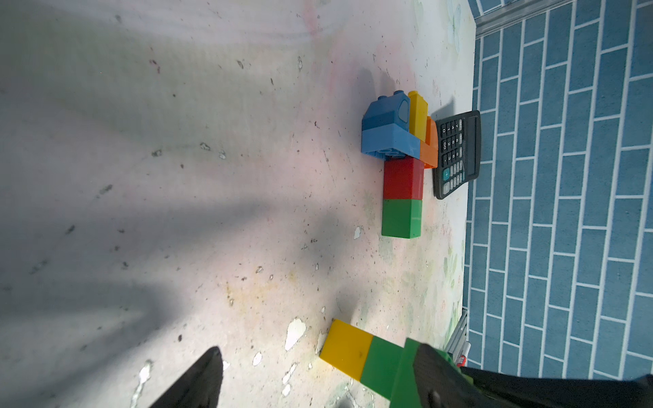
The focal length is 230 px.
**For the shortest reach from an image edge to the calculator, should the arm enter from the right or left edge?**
right

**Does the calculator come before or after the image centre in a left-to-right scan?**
after

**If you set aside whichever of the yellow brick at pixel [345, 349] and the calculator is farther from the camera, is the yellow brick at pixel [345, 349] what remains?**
yes

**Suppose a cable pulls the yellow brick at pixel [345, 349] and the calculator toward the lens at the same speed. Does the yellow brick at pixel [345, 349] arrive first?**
yes

